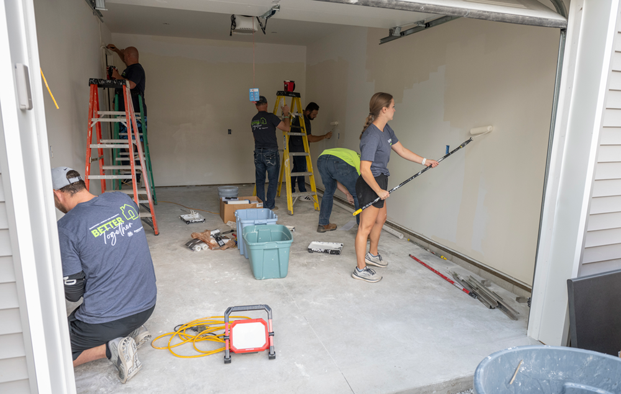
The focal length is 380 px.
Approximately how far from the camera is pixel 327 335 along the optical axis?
2303mm

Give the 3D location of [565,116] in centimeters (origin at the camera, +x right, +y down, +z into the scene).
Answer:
(137, -43, 204)

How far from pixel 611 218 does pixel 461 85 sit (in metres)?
1.69

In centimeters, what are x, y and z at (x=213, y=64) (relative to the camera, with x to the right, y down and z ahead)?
(-175, -241, 690)

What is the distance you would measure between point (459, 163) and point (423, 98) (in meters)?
0.85

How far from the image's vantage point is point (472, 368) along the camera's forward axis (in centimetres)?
203

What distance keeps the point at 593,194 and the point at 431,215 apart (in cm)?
186

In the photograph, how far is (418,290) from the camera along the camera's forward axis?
296 centimetres

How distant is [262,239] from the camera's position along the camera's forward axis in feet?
11.0

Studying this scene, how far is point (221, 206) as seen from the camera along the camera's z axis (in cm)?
492

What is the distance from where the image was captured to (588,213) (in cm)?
204

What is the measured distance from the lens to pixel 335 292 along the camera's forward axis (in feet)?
9.48

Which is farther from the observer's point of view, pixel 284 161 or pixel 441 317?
pixel 284 161

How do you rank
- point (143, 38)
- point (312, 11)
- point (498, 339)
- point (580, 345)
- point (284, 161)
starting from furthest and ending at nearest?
point (143, 38)
point (284, 161)
point (312, 11)
point (498, 339)
point (580, 345)

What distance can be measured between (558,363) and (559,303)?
3.35 ft

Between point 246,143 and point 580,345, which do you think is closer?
point 580,345

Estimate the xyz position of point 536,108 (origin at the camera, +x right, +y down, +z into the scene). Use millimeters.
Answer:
(1581, -622, 2668)

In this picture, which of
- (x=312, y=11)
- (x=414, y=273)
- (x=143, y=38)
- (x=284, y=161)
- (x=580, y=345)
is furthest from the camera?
(x=143, y=38)

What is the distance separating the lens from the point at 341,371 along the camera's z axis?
6.48 ft

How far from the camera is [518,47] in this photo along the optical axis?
9.14 ft

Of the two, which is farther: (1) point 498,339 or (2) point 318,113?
(2) point 318,113

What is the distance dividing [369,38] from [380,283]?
3295 millimetres

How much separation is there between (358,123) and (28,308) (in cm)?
450
